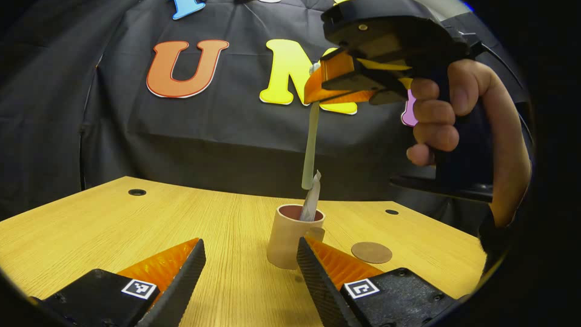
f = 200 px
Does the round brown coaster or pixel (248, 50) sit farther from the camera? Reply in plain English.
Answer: It would be pixel (248, 50).
